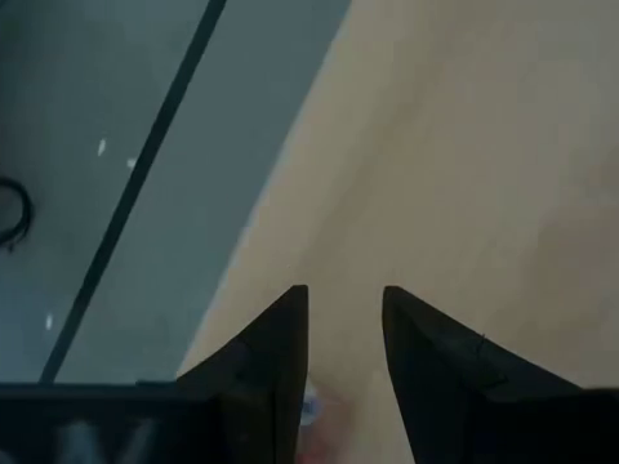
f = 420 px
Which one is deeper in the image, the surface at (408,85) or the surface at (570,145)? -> Ranking the surface at (570,145) and the surface at (408,85) by depth, the farther comes out as the surface at (408,85).
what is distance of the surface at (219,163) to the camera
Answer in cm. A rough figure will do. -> The depth of the surface at (219,163) is 141 cm.
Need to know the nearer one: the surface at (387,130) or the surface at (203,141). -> Of the surface at (387,130) and the surface at (203,141), the camera is closer to the surface at (387,130).
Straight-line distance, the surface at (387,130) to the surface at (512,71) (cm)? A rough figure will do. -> The distance of the surface at (387,130) from the surface at (512,71) is about 5 cm.
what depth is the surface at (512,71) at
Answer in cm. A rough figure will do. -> Judging by eye, the surface at (512,71) is 16 cm from the camera.
